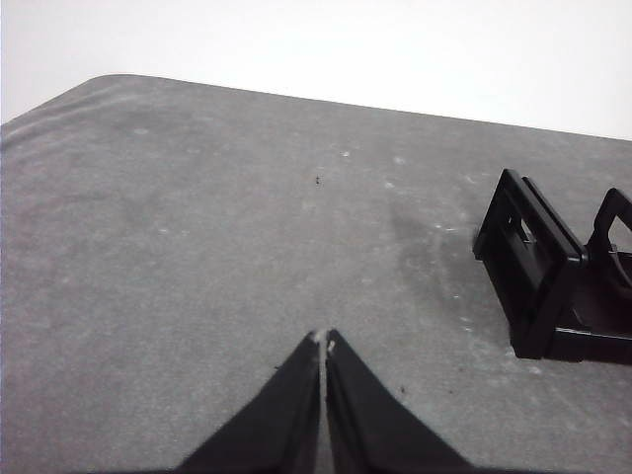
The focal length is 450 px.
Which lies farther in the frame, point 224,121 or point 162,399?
point 224,121

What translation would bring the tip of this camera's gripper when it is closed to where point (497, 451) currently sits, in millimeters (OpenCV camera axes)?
(89, 81, 110)

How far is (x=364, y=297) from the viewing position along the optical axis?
0.32 m

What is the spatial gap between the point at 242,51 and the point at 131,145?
27.4 centimetres

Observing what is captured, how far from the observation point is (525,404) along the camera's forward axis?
0.26m

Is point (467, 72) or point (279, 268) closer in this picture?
point (279, 268)

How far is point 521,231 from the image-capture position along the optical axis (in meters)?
0.32

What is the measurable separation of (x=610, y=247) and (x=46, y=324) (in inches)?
15.98

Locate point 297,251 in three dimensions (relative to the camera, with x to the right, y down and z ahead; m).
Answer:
(-0.021, 0.011, 0.362)

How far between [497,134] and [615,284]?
376 mm

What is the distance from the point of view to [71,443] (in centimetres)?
21.1

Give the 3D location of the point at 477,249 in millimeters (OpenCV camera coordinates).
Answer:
(132, 10, 385)

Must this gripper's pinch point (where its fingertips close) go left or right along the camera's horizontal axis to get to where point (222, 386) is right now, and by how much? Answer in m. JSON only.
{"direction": "left", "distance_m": 0.057}

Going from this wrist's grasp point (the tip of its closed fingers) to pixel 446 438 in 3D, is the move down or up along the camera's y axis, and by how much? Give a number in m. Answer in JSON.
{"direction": "down", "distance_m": 0.076}

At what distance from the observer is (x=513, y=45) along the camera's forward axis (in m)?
0.66

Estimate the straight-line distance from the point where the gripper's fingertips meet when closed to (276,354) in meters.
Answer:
0.15

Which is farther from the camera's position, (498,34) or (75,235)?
(498,34)

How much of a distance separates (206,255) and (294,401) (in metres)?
0.27

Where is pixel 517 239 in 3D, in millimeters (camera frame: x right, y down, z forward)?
(142, 1, 330)

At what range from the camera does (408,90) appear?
69.9cm

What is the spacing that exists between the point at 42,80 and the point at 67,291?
576mm

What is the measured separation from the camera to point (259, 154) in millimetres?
512

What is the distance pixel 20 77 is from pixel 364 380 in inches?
32.97

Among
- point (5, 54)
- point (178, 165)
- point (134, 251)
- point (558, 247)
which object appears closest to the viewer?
point (558, 247)

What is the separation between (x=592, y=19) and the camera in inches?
24.76

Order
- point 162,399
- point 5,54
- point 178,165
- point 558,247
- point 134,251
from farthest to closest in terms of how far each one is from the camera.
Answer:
point 5,54, point 178,165, point 134,251, point 558,247, point 162,399

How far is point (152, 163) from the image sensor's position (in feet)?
1.52
